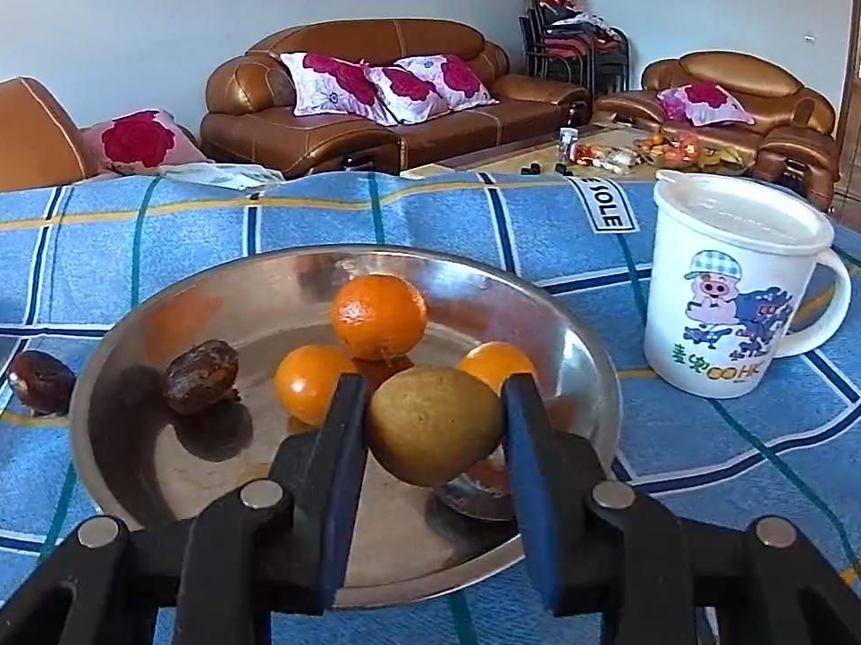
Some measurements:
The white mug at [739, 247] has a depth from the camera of 21.5cm.
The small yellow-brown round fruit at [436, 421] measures 2.7cm across.
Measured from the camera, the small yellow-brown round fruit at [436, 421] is 10.5cm away.
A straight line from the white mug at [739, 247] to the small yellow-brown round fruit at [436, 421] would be 17.7cm long.
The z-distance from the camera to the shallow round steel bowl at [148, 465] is 19.8cm.
